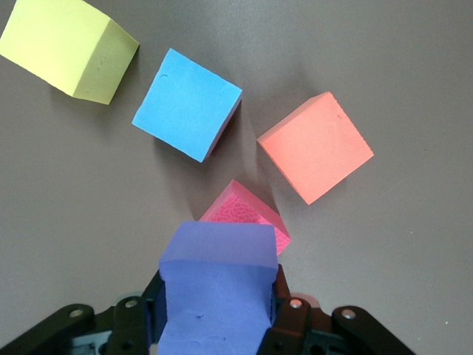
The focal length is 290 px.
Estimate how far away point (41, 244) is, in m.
0.287
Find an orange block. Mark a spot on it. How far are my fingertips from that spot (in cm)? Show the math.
Where the fingertips would meet: pixel (220, 289), depth ≈ 16.4 cm
Orange block: pixel (315, 146), depth ≈ 21.1 cm
Ahead = object depth - fingertip depth = 21.1 - 16.4 = 4.7 cm
Right of the fingertips ≈ 6.7 cm
Down from the fingertips ≈ -8.8 cm
Straight-line distance = √(ahead² + right² + down²) = √(4.7² + 6.7² + (-8.8)²) = 12.0 cm
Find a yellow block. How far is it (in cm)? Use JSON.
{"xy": [61, 40], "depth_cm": 19.7}
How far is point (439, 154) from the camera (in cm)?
27.2
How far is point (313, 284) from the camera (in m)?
0.295
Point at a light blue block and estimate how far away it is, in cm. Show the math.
Location: (188, 107)
Edges: (151, 85), (224, 127)
Span in the image = √((224 - 151)² + (127 - 85)²) = 84 px
Real span ≈ 6.0 cm
Depth = focal length × real span / span in the image = 290 × 6.0 / 84 = 20.7 cm
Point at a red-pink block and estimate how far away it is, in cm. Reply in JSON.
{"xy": [237, 205], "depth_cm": 21.7}
